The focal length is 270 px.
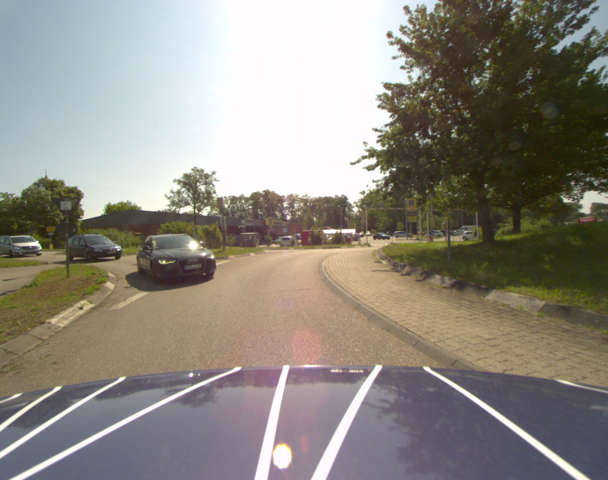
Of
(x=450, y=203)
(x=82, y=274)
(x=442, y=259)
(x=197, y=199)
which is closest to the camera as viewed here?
(x=442, y=259)

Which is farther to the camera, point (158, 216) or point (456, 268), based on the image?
point (158, 216)

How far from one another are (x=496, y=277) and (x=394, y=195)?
4.23 meters

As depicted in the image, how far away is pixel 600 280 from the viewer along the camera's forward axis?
597cm

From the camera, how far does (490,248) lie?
1057 cm

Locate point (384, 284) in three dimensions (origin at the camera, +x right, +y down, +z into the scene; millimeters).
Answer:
(1933, 1074, 6922)

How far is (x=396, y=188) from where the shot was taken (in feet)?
32.7

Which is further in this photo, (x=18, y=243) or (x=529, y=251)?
(x=18, y=243)

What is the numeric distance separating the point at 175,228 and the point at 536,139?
3418cm

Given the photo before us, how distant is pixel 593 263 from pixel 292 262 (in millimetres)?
9125

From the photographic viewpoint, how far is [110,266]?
13614mm

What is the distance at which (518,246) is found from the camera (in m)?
10.0

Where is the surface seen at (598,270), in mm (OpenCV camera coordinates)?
(6411, 650, 6478)

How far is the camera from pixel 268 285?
25.0 feet

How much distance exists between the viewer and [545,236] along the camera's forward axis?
37.0 feet

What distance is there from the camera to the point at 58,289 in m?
7.69

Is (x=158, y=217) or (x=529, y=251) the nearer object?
(x=529, y=251)

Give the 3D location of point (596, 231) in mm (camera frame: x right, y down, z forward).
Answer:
(9548, -298, 9661)

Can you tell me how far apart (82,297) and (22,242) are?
81.8ft

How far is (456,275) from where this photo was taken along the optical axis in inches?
281

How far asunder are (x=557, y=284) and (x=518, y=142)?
12.5 ft

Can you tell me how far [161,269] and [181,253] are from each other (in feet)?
3.00

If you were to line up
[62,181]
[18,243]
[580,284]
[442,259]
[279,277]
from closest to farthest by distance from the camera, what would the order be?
[580,284], [279,277], [442,259], [18,243], [62,181]
